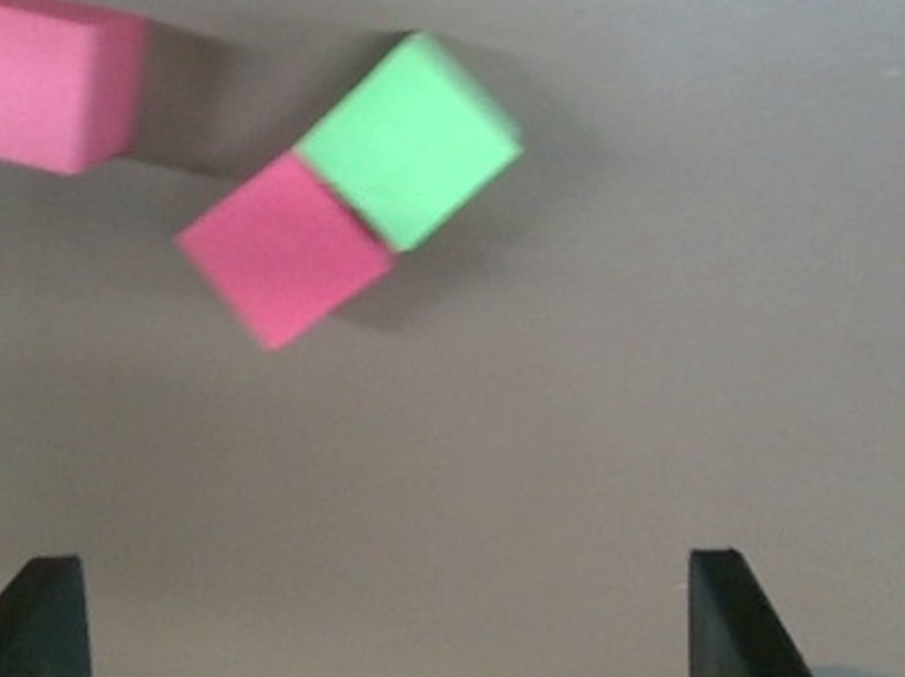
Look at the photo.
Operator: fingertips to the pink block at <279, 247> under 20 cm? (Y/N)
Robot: N
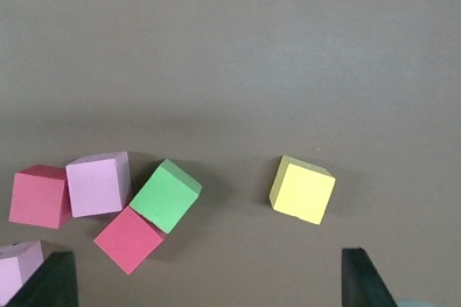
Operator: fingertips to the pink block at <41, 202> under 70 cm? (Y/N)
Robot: Y
